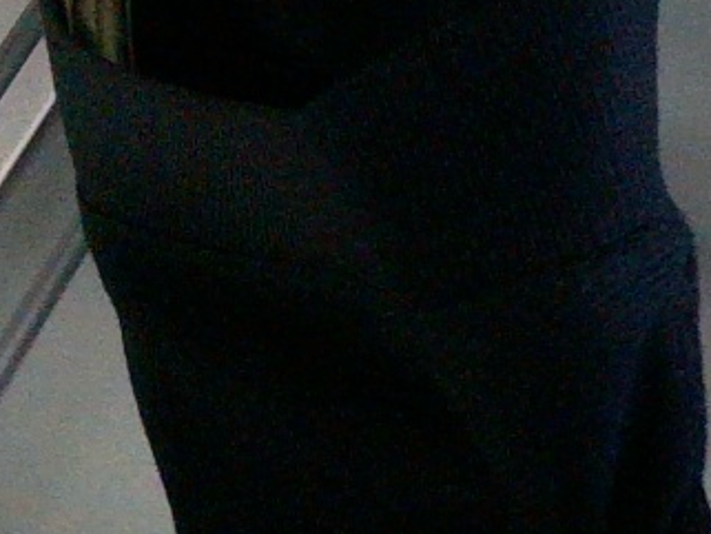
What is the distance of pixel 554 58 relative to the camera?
6.3cm

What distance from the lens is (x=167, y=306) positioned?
125 mm

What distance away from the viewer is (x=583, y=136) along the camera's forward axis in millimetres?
64

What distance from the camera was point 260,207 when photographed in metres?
0.104

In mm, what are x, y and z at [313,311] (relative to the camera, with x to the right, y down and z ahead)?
(-5, 5, 106)

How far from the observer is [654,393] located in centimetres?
6.5

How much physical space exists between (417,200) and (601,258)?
0.048 feet

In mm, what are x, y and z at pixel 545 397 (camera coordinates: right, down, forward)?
(14, 10, 65)

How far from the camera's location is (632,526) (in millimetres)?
66

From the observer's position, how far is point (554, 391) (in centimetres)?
6.5

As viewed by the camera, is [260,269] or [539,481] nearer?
[539,481]

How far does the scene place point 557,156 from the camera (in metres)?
0.064

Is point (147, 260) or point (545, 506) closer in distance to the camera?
point (545, 506)

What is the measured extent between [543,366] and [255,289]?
54 mm

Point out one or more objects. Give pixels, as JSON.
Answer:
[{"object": "cloth", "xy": [417, 393]}]

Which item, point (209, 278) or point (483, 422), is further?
point (209, 278)
